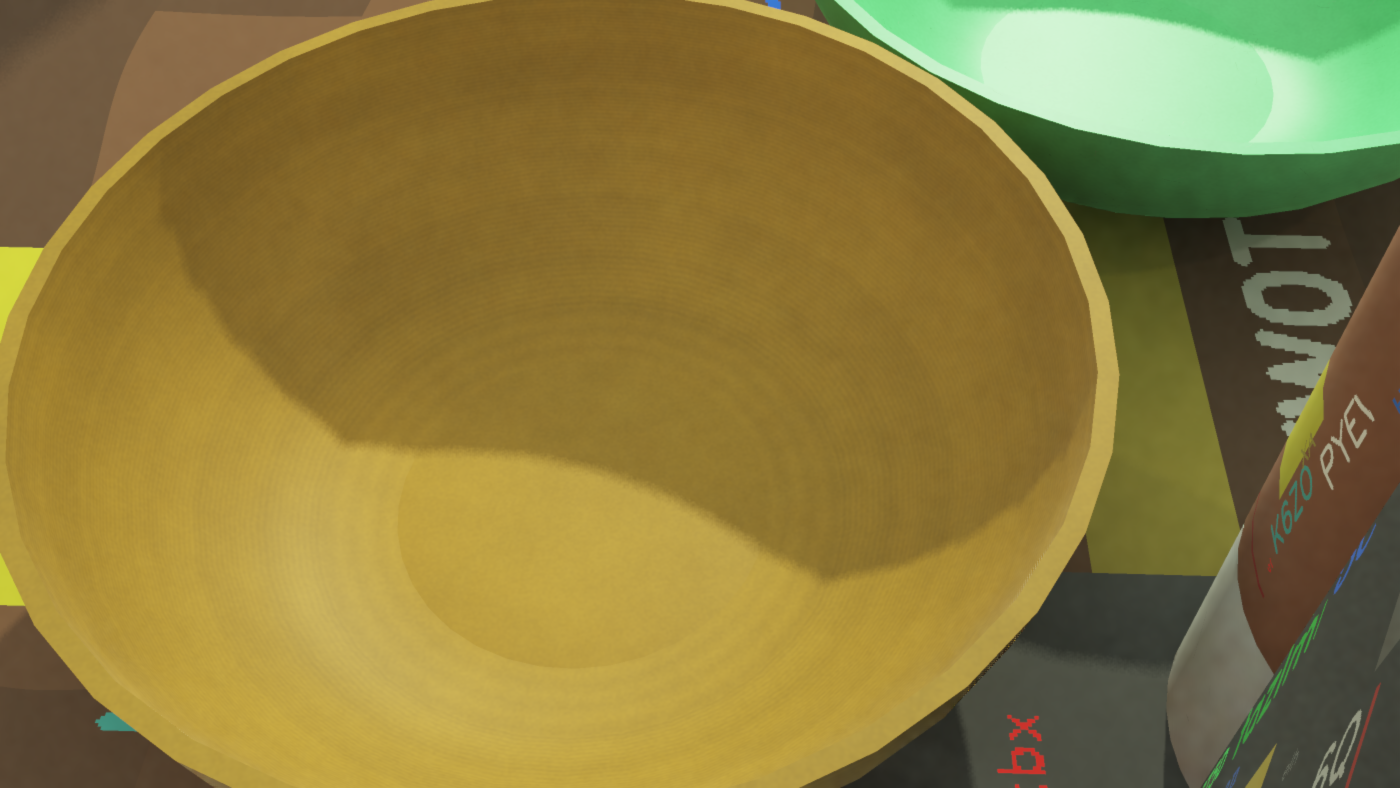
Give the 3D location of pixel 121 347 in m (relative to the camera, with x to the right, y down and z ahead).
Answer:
(-0.094, -0.008, 0.228)

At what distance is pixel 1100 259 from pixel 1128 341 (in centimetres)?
2.3

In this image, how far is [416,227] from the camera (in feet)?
0.88

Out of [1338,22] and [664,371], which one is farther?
[1338,22]

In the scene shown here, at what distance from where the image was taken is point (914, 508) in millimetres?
234

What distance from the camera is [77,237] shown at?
0.722ft

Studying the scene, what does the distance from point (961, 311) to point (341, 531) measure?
11.4 cm

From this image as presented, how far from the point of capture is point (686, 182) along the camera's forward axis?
0.27 meters

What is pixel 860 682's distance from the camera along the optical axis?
0.683 ft

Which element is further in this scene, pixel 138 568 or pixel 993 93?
pixel 993 93

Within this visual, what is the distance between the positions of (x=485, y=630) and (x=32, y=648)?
0.252 feet

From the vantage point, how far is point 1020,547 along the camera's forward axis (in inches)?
7.97

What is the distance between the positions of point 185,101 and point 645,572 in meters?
0.17

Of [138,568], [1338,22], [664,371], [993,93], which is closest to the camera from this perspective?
[138,568]

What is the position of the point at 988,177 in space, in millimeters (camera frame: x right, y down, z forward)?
(48, -36, 235)

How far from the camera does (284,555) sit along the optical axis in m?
0.23

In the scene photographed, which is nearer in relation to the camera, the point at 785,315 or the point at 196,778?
the point at 196,778

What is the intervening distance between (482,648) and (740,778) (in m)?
0.06

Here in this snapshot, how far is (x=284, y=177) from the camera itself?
0.25 metres

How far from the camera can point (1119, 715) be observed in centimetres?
22.6

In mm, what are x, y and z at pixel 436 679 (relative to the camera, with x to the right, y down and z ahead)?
(-42, 46, 225)

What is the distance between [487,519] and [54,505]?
7.1cm

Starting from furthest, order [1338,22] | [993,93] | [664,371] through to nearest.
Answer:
[1338,22]
[664,371]
[993,93]
